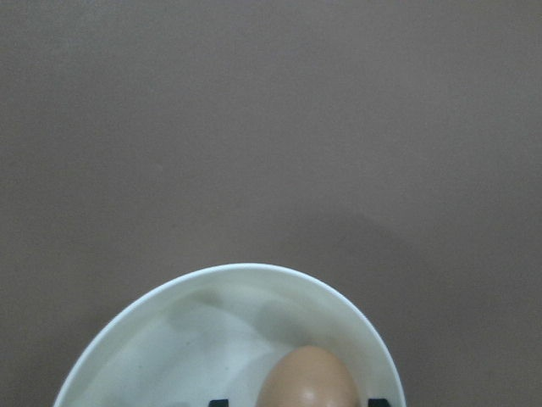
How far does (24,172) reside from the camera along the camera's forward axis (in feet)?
0.533

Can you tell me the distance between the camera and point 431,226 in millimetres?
207

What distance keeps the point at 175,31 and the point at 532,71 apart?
209mm

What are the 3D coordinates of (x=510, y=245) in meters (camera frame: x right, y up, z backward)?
(0.132, -0.022, -0.218)

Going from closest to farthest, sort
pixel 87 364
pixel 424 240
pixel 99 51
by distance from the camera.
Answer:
pixel 87 364, pixel 99 51, pixel 424 240

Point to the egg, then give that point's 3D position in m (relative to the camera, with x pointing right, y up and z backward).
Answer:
[307,378], at (0.013, -0.063, -0.145)

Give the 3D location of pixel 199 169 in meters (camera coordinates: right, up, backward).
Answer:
(-0.033, 0.017, -0.181)

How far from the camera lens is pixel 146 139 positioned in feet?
0.578

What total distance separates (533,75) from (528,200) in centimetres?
7.7

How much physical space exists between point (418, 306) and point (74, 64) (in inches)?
7.82

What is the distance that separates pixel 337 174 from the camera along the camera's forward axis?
19.7cm

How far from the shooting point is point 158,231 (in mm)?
173

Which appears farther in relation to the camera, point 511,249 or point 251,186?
point 511,249

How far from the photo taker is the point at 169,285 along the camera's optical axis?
5.05 inches

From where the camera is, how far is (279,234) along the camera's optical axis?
0.611 ft

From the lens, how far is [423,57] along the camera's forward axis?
0.218 meters

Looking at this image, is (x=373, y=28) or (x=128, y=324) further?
(x=373, y=28)

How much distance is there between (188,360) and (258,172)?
8.9cm
